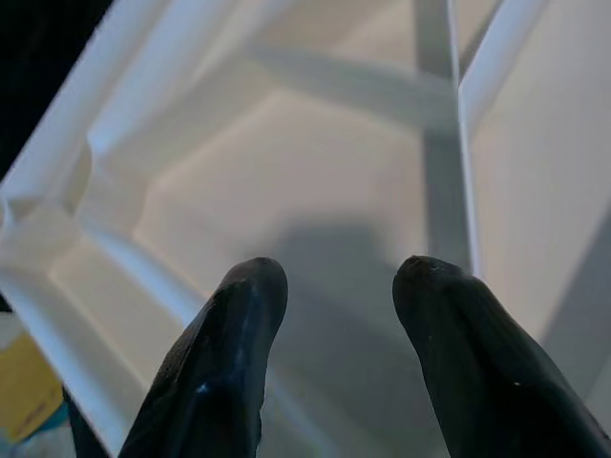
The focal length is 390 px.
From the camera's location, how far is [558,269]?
12.1 centimetres

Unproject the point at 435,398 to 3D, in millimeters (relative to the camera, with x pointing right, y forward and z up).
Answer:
(25, 79, -35)

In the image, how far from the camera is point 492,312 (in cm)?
6.9

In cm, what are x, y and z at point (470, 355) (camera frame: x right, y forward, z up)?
(2.6, 6.5, -2.2)

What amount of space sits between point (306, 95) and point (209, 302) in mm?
121

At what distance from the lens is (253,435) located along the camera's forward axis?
7.0cm

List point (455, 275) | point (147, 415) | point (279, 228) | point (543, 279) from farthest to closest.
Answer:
1. point (279, 228)
2. point (543, 279)
3. point (455, 275)
4. point (147, 415)

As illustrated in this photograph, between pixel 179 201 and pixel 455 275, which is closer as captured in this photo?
pixel 455 275

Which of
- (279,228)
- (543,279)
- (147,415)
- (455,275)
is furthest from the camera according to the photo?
(279,228)

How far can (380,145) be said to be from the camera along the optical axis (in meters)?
0.16

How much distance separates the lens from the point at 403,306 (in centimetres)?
9.6

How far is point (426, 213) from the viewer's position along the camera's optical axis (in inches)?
5.45

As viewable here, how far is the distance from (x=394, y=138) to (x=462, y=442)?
11.6 cm

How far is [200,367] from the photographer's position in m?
0.06

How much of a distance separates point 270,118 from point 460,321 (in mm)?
143

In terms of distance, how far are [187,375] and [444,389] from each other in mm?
47

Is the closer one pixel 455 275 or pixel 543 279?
pixel 455 275

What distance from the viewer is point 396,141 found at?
0.16 m

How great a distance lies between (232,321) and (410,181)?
0.10 meters

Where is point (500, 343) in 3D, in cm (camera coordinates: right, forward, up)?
(3.1, 6.3, -1.9)

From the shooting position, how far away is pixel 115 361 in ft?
0.52

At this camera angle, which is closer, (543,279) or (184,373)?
(184,373)
